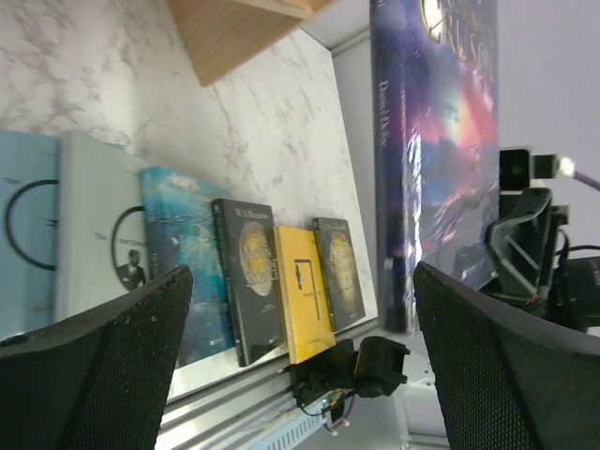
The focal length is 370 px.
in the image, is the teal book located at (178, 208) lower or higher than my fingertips Higher
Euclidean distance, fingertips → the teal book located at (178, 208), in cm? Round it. About 31 centimetres
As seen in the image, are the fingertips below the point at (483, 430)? No
